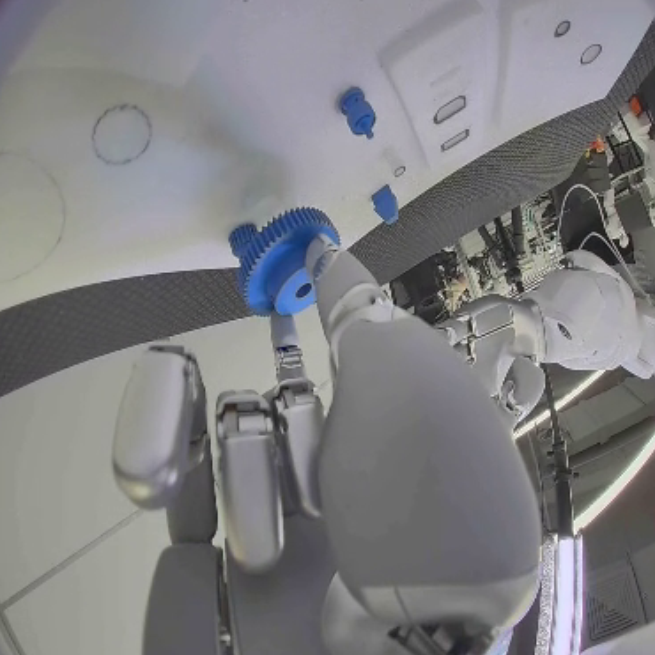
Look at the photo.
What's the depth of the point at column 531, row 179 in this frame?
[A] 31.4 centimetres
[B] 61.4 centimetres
A
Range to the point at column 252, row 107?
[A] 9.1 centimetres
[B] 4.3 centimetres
A
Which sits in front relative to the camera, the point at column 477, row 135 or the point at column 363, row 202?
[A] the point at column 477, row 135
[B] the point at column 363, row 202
A
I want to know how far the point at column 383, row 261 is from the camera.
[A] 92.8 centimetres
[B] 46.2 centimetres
B
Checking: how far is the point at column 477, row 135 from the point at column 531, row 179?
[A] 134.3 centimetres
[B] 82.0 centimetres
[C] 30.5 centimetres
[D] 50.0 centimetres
C
